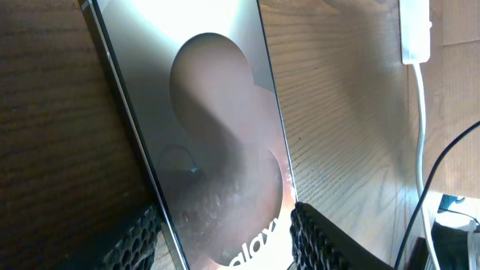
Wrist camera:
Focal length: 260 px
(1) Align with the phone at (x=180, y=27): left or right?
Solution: left
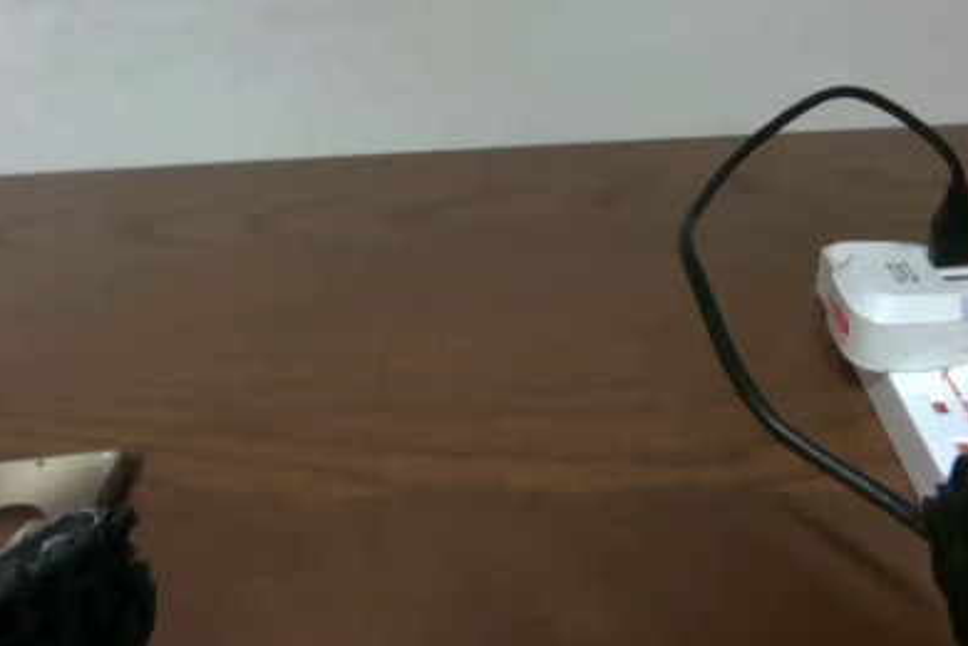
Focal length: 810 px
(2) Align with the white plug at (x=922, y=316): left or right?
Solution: right
